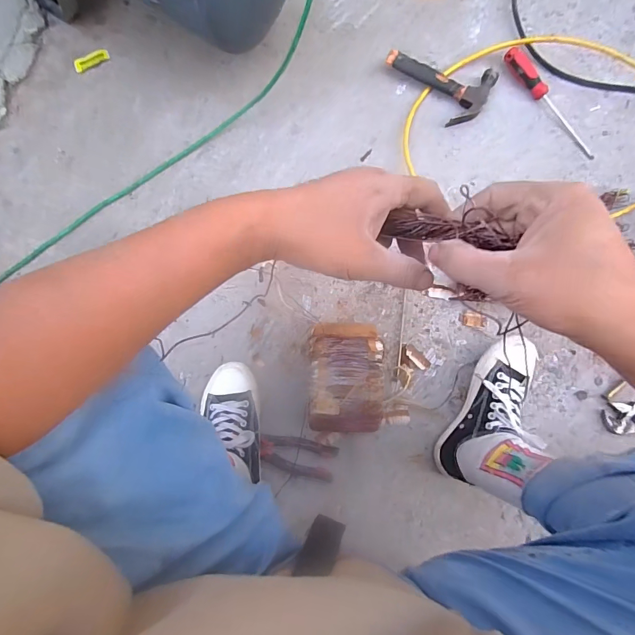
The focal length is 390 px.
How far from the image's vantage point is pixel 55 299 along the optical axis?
0.632ft

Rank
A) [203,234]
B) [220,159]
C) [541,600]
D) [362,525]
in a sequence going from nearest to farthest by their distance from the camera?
[203,234] → [541,600] → [362,525] → [220,159]

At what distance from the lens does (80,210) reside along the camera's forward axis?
70.7 cm

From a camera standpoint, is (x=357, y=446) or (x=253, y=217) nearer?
(x=253, y=217)

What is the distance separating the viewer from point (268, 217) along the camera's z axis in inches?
8.76

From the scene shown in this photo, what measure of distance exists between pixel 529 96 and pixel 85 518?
34.99 inches

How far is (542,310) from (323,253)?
123 mm

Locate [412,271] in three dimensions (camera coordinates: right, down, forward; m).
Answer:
(0.062, -0.030, 0.251)

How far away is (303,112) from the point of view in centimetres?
72.0

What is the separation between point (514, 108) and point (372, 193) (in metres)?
0.651

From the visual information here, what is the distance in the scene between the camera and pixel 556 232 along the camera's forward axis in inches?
7.95

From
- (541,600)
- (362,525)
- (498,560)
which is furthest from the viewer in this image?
(362,525)

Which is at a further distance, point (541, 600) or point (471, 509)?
point (471, 509)

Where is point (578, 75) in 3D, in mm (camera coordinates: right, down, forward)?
(501, -465, 740)

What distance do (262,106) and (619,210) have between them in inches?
26.02

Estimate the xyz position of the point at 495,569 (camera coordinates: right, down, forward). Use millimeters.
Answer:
(178, 251, 384)

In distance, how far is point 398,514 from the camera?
2.108 feet

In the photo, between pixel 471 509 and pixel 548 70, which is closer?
pixel 471 509

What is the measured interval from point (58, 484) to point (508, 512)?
2.161 ft

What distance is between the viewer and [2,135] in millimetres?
703

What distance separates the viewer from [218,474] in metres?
0.347

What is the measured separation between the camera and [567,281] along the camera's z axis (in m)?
0.195

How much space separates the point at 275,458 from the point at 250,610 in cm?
46.8
